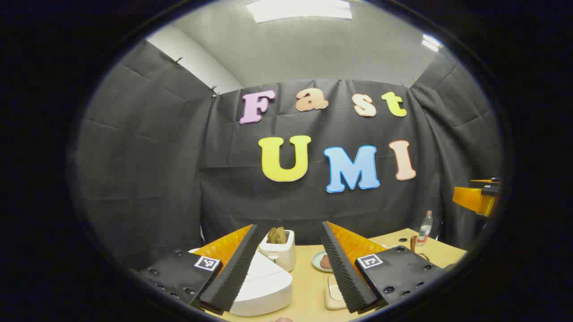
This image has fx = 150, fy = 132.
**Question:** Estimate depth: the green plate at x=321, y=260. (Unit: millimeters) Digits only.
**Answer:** 519

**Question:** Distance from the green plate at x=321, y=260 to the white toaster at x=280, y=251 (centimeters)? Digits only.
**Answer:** 25

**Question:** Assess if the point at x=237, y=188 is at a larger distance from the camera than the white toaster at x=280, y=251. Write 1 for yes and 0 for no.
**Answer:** 1

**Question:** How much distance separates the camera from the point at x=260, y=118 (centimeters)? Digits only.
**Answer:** 108

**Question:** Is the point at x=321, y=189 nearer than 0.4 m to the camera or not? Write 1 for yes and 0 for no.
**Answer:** 0

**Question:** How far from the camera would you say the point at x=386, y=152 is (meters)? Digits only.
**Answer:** 0.76

